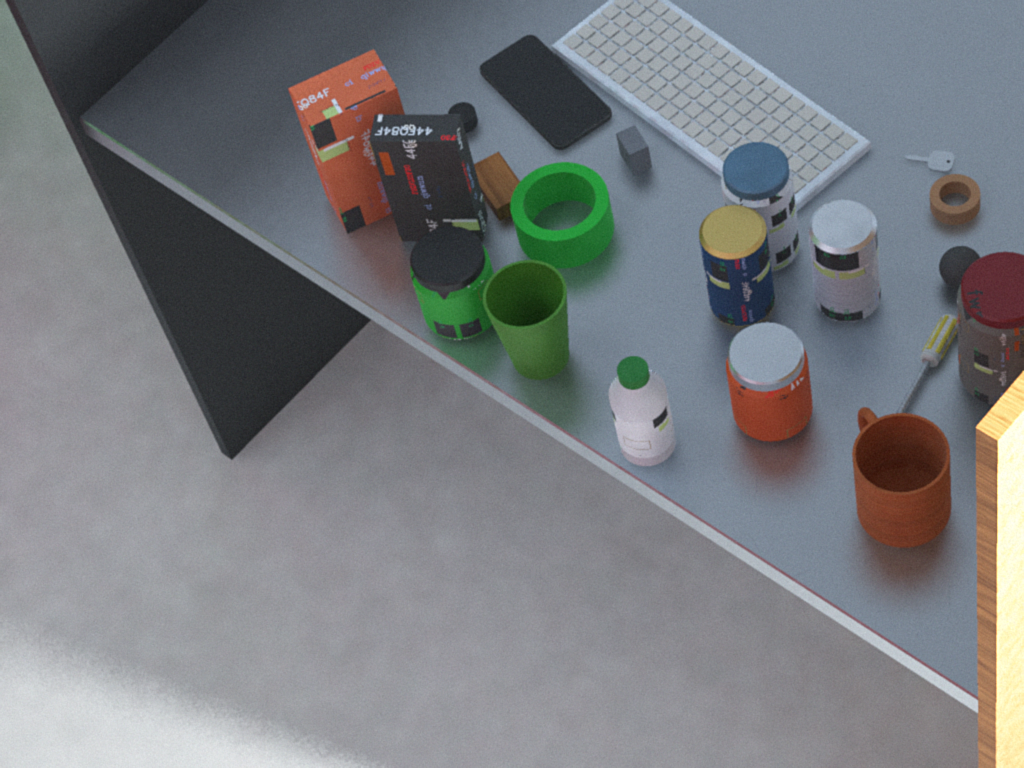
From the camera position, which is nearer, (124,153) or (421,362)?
(124,153)

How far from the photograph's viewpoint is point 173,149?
2.74 meters

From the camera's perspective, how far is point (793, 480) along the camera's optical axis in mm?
2377

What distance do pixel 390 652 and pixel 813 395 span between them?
36.54 inches

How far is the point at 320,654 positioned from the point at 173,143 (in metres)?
0.77

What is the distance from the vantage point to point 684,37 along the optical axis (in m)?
2.69

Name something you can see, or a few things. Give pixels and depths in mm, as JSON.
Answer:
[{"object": "box", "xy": [427, 173], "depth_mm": 2511}, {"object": "cap", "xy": [466, 115], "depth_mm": 2678}]

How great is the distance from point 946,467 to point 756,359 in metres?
0.21

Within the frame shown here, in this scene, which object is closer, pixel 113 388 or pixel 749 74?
pixel 749 74

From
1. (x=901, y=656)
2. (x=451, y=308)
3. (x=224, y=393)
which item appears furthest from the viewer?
(x=224, y=393)

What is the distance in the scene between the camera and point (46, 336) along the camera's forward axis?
354.4 cm

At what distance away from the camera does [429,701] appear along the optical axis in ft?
10.23

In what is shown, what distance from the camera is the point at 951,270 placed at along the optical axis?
244.2cm

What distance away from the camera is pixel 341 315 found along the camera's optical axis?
11.170 ft

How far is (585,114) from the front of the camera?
2663 mm

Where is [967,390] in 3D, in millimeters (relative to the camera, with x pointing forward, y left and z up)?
(2395, -441, -6)

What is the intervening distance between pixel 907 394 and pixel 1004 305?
16.0cm

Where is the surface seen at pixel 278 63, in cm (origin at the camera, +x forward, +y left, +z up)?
(278.8, 26.3, 36.2)
